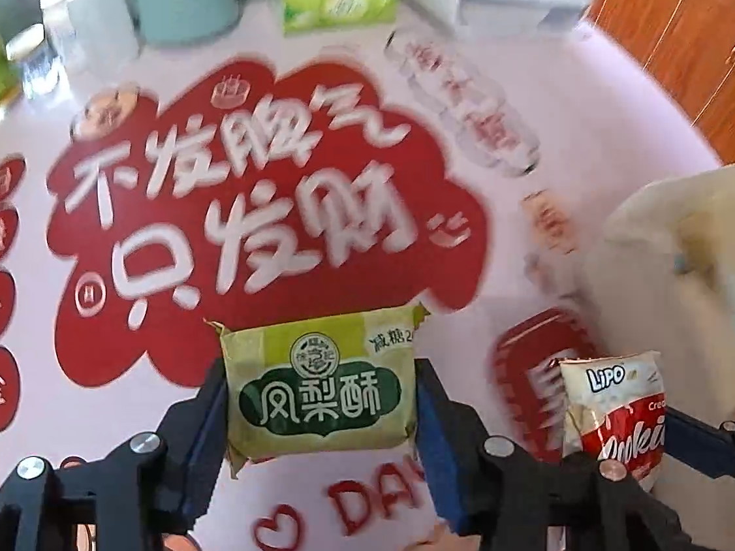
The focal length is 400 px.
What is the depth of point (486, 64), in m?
0.366
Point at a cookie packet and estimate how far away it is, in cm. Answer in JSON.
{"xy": [324, 383], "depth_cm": 10.3}
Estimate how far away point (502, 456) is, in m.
0.070
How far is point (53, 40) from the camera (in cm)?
32.2
